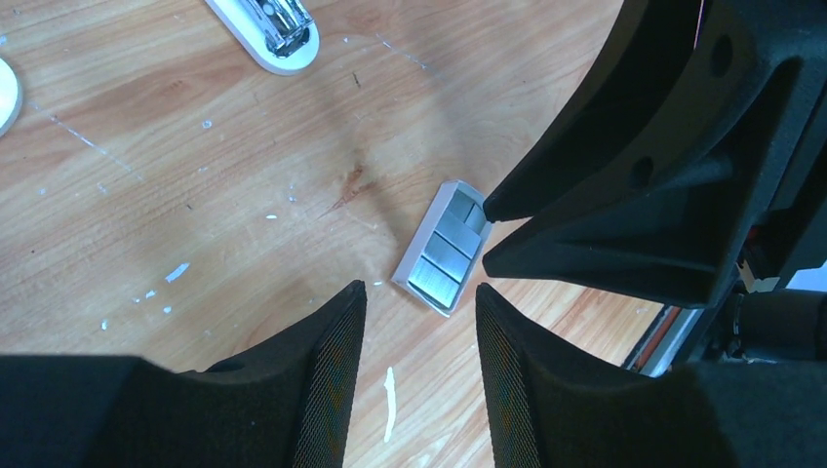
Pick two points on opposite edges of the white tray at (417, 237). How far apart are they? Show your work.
Physical size ≈ 5.9 cm
Edges: (420, 299), (477, 190)
Size in pixels = sqrt((477 - 420)^2 + (299 - 190)^2) = 123 px
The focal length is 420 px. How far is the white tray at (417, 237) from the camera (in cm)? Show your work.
Distance from the camera = focal length * physical size / size in pixels = 420 * 5.9 / 123 = 20.1 cm
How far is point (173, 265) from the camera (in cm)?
14.7
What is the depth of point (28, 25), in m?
0.126
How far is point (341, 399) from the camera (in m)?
0.102
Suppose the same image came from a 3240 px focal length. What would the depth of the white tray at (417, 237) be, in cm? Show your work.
Distance from the camera = focal length * physical size / size in pixels = 3240 * 5.9 / 123 = 155.4 cm
